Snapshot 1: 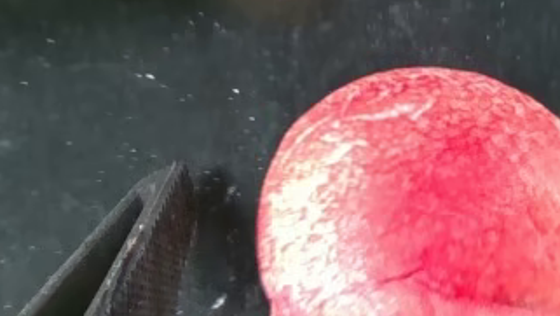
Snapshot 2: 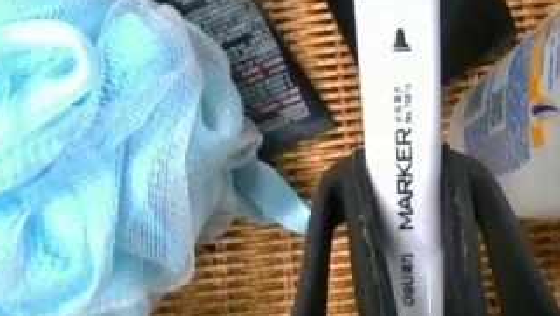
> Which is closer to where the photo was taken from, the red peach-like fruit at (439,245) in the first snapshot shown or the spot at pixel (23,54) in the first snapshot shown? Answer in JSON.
{"value": "red peach-like fruit at (439,245) in the first snapshot shown"}
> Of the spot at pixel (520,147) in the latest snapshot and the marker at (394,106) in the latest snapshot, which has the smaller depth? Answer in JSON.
{"value": "marker at (394,106) in the latest snapshot"}
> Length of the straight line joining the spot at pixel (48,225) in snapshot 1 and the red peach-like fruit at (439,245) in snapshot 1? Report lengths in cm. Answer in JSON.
{"value_cm": 10.5}
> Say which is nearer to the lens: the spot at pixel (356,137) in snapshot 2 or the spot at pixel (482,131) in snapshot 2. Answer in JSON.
{"value": "spot at pixel (482,131) in snapshot 2"}
